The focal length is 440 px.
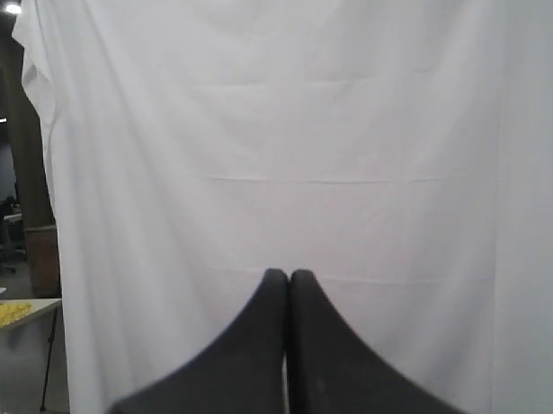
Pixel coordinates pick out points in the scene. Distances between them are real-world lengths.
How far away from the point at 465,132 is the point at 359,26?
26.4 cm

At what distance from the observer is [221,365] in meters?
0.072

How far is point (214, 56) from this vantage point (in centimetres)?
83.3

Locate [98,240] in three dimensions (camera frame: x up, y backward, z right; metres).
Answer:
(-0.071, -0.968, -0.384)

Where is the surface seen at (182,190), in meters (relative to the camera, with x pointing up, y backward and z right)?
(0.033, -0.888, -0.187)

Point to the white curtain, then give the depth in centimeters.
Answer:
(280, 127), 83.6 centimeters

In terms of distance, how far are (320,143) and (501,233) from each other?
364mm

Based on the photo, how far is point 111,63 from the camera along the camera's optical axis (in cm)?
85.5

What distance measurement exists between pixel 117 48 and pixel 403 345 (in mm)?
803

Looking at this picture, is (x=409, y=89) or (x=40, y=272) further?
(x=40, y=272)

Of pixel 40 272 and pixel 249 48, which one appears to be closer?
pixel 249 48

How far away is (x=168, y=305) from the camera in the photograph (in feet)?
3.131

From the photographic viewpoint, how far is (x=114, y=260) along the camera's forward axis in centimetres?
97.2

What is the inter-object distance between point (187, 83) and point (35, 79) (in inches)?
12.55

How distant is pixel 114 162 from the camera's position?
0.911m

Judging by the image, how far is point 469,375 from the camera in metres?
0.874

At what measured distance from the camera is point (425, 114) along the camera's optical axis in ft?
2.573

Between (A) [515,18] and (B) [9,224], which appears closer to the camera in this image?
(A) [515,18]
